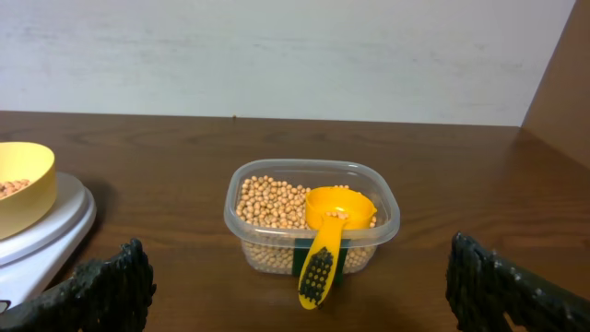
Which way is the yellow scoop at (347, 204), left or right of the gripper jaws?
Right.
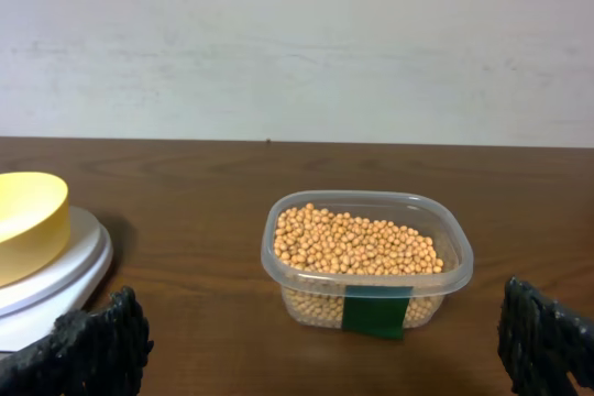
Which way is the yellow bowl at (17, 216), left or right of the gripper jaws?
Left.
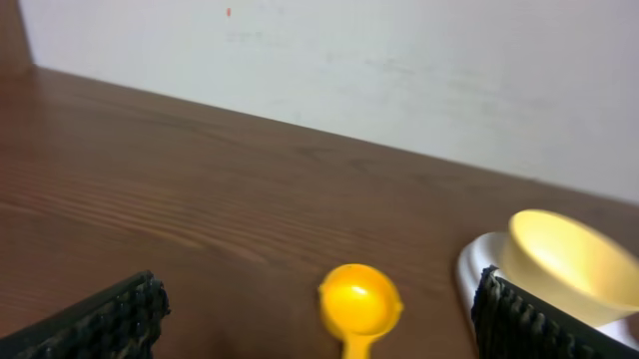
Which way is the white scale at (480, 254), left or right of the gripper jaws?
Right.
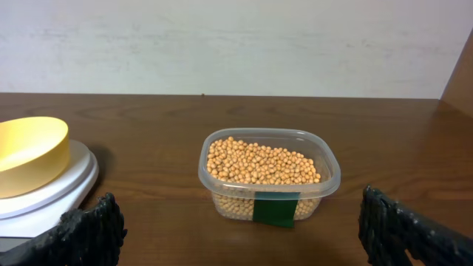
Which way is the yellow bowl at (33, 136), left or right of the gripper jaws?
Left.
